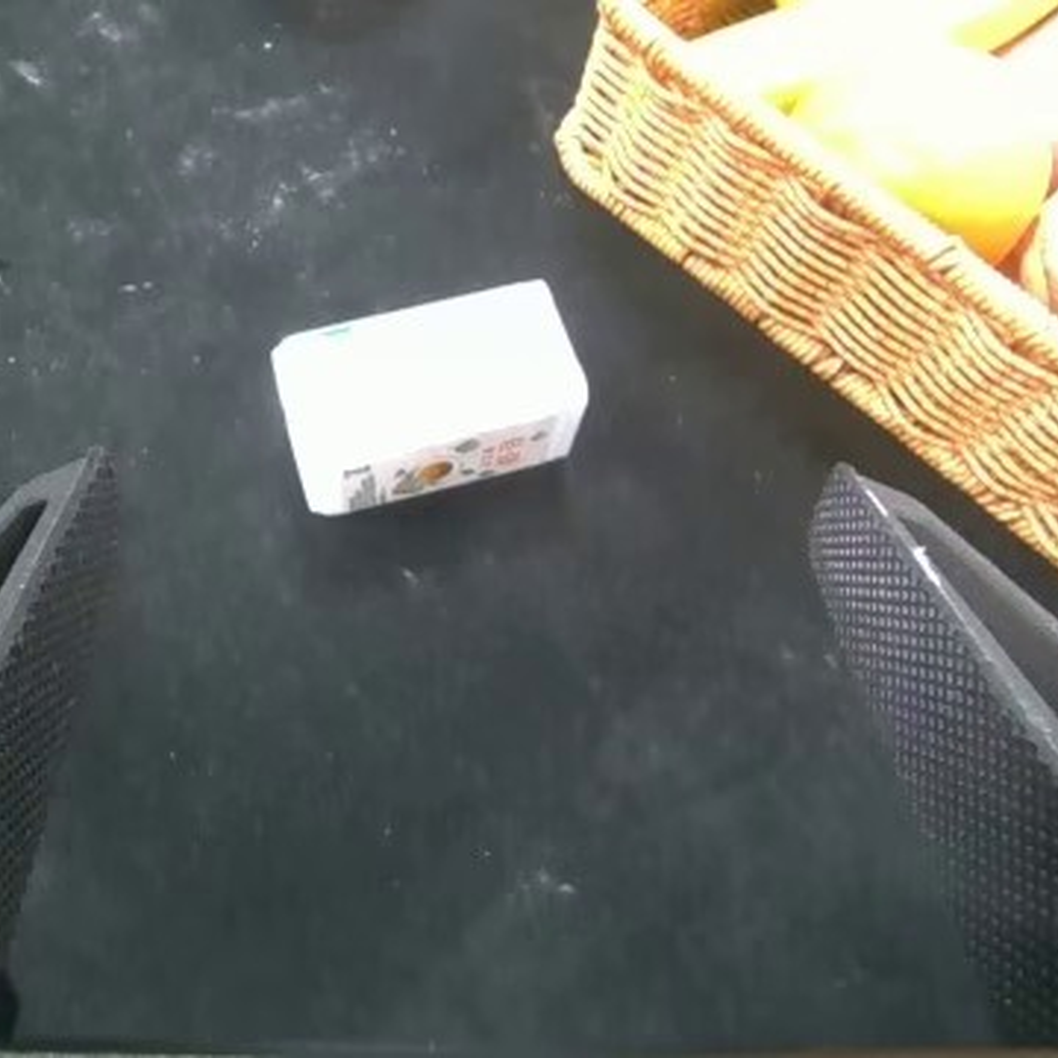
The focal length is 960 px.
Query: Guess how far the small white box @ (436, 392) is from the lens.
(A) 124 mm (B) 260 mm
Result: (B) 260 mm
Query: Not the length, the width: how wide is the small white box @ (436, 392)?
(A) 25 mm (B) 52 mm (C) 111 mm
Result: (B) 52 mm
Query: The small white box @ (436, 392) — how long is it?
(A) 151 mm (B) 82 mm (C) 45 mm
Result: (B) 82 mm
